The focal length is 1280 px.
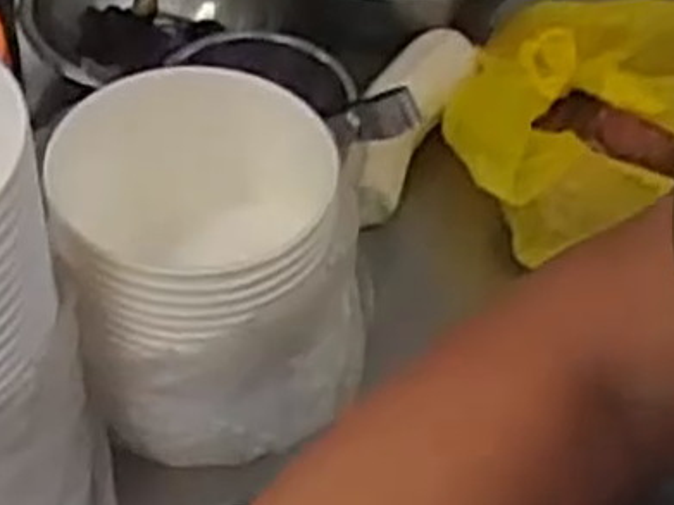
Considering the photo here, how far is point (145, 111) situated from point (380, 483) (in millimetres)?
296

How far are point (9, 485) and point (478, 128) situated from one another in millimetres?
383

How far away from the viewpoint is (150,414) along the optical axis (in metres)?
0.63

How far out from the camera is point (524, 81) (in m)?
0.80

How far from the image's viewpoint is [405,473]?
411 mm

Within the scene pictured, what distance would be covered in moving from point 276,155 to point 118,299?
0.14m

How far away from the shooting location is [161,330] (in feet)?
1.93

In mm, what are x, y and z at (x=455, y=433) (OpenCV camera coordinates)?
(38, 58, 413)

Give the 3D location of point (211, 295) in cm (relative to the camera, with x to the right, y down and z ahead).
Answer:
(-5.8, 2.0, 58.1)

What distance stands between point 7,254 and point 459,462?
0.21 metres

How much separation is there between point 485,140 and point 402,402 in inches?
16.18

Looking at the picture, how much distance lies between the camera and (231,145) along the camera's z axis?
0.67 meters

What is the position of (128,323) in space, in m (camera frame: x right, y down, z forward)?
(-0.096, 0.032, 0.588)

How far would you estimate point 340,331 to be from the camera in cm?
66.9

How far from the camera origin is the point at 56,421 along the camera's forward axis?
0.58 meters

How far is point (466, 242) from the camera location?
84.5cm

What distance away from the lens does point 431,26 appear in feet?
2.95

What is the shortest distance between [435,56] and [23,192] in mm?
427
